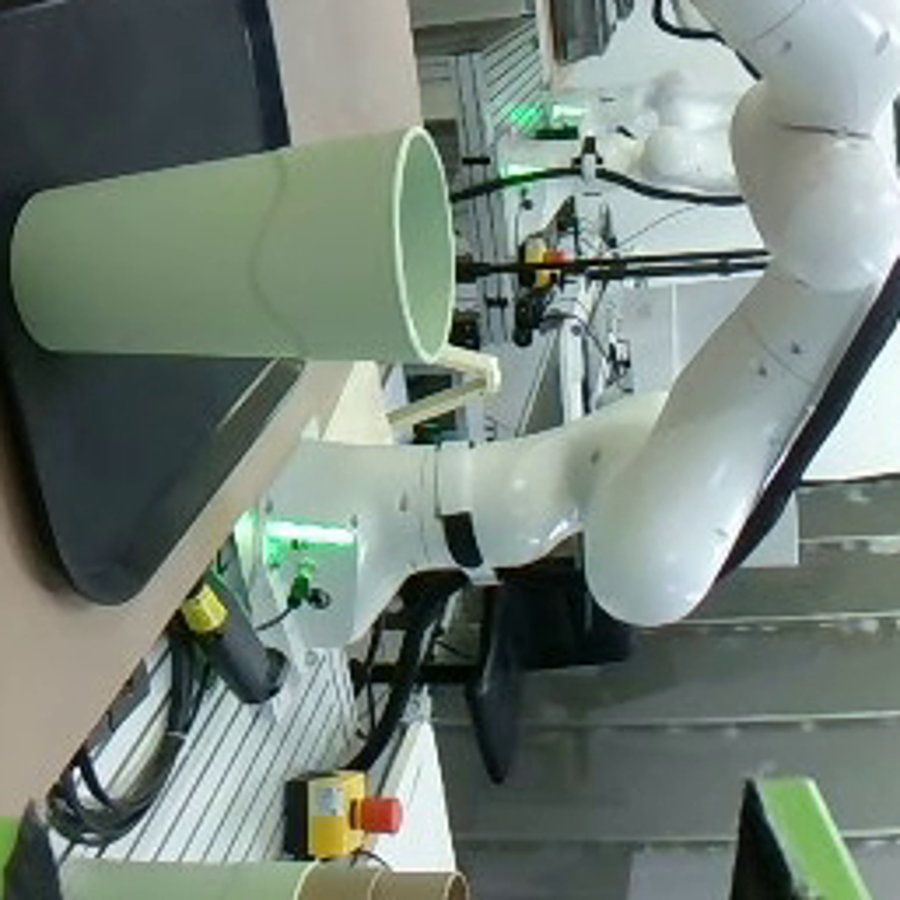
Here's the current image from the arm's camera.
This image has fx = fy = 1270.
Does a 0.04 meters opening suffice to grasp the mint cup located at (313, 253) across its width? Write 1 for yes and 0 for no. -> 0
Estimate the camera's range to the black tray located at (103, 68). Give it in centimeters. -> 56.0 centimeters.
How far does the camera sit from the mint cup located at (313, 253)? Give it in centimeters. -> 41.7 centimeters.
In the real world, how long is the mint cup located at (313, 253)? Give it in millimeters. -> 169 millimeters.
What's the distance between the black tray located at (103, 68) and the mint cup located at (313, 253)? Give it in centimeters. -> 20.6 centimeters.
